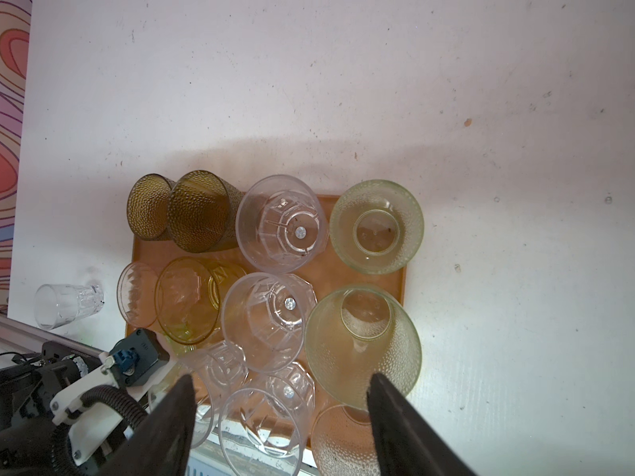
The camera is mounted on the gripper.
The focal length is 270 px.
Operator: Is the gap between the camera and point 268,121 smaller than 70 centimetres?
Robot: yes
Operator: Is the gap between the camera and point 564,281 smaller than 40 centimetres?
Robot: yes
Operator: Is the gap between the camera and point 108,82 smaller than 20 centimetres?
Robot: no
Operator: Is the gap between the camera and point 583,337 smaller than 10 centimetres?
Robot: no
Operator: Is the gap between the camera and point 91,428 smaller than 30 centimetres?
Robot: yes
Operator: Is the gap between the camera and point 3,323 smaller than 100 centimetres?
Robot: yes
